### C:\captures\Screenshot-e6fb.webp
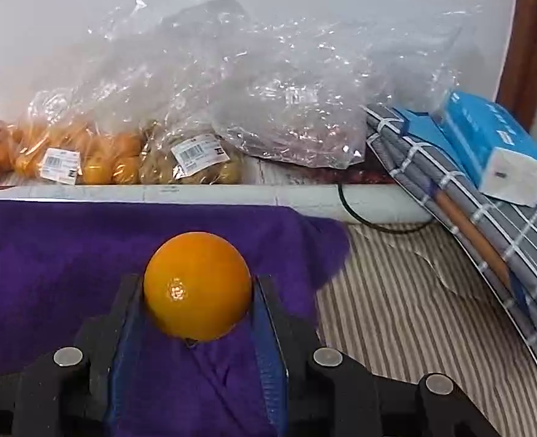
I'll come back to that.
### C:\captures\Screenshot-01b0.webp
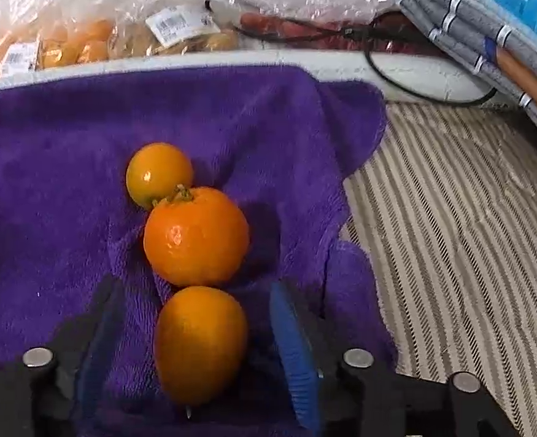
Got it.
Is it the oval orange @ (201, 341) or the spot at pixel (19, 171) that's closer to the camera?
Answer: The oval orange @ (201, 341)
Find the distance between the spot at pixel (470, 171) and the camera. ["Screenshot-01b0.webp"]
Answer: Approximately 0.22 meters
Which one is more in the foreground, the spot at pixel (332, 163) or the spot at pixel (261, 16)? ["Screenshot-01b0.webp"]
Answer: The spot at pixel (332, 163)
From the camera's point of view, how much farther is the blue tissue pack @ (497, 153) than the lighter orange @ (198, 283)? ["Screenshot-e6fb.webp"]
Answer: Approximately 0.22 meters
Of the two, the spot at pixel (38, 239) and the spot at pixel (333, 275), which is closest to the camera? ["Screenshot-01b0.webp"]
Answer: The spot at pixel (333, 275)
